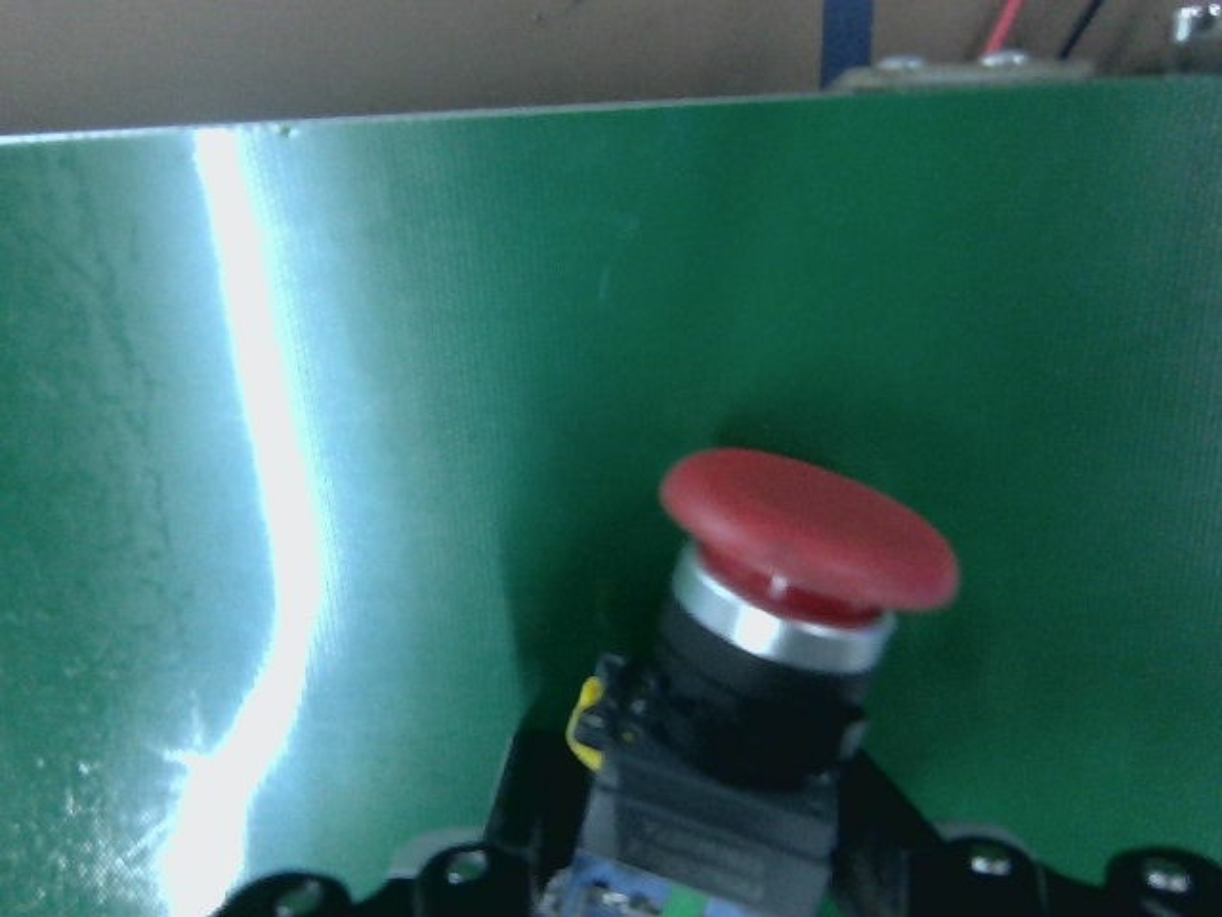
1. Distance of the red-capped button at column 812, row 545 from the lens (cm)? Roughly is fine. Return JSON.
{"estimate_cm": 12}
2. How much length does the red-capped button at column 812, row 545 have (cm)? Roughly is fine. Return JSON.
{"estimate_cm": 4}
